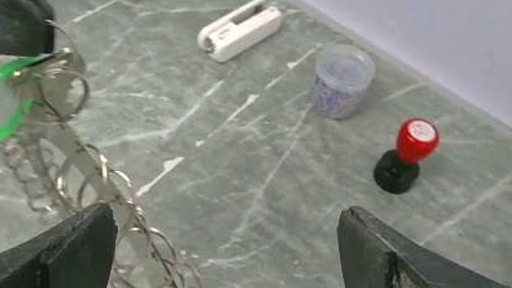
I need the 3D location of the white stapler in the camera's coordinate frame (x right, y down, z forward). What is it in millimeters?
(10, -151, 566)
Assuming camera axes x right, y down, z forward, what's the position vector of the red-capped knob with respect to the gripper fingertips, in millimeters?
(154, -31, 279)
